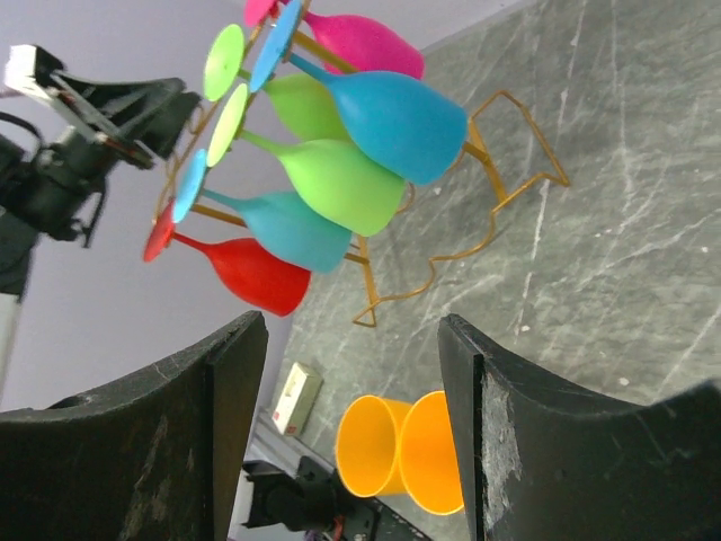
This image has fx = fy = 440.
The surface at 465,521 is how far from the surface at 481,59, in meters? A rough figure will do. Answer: Approximately 0.62 metres
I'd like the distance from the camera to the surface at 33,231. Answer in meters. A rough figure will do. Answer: Approximately 0.42 metres
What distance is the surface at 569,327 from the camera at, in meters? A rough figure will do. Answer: Approximately 0.44 metres
